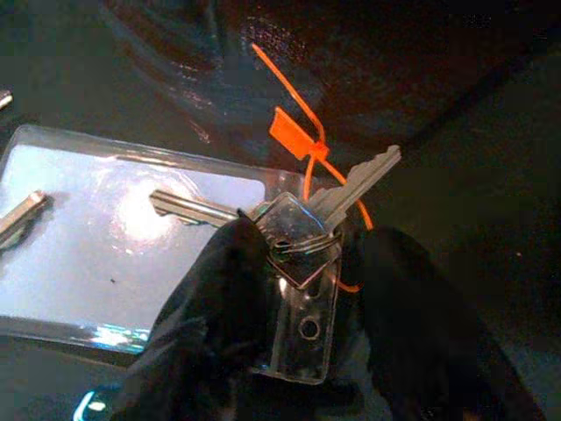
1. Is the keys at pixel <337, 204> more distant from the camera than 200mm? Yes or no?
No
2. I need the actual distance from the keys at pixel <337, 204> to pixel <528, 356>, not the on-screen one.
73mm
3. What is the depth value of pixel <188, 239>?
107mm
4. Please tell me the depth of pixel <39, 370> as seen from the camera.
97mm
5. Estimate how far pixel <272, 228> lies from pixel <188, 239> in the physical scene.
26mm
6. Tell me the distance between the camera and pixel <216, 84>.
117mm
7. So how far away from us is pixel <535, 96> in this picture?
124mm
8. How far off is pixel <195, 206> from whoever took this picture?
109mm
